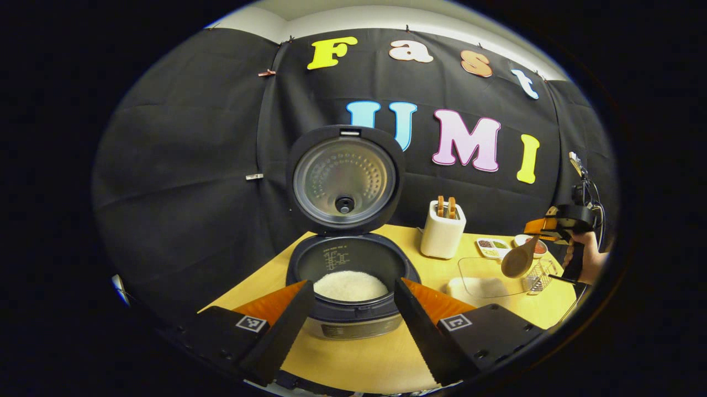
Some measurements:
Is point 278,252 located more distant from the camera compared to point 326,79? Return a boolean.
=> True
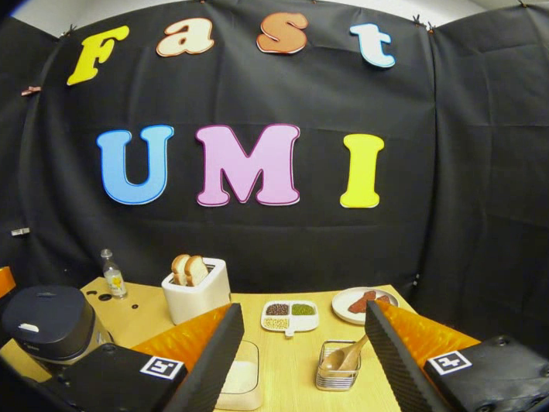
Is the chopstick holder near 337,377 located more distant from the camera compared to the small bottle near 114,275? Return a boolean.
=> False
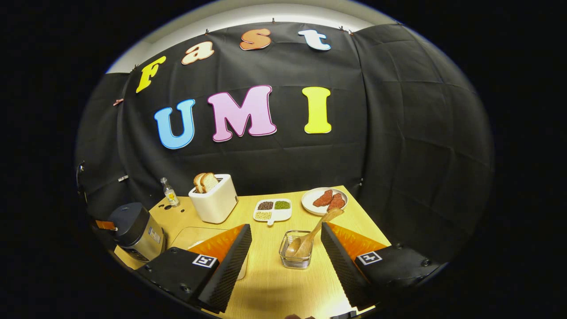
Is point 237,200 located more distant from the camera compared to the chopstick holder near 296,259? Return a boolean.
=> True
